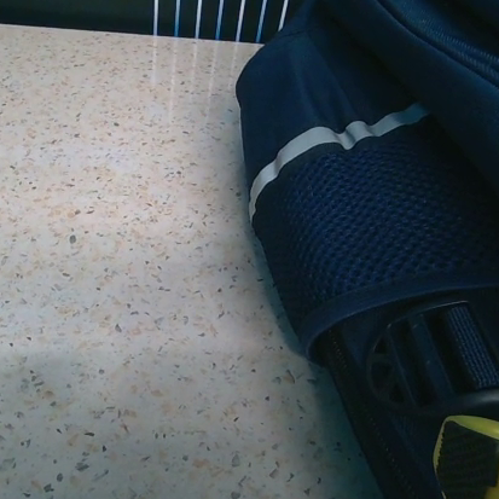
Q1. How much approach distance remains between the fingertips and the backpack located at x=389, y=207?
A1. About 90 millimetres

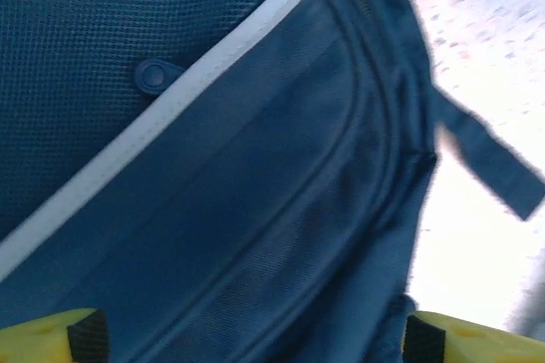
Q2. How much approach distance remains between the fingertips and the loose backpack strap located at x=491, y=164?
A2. About 121 millimetres

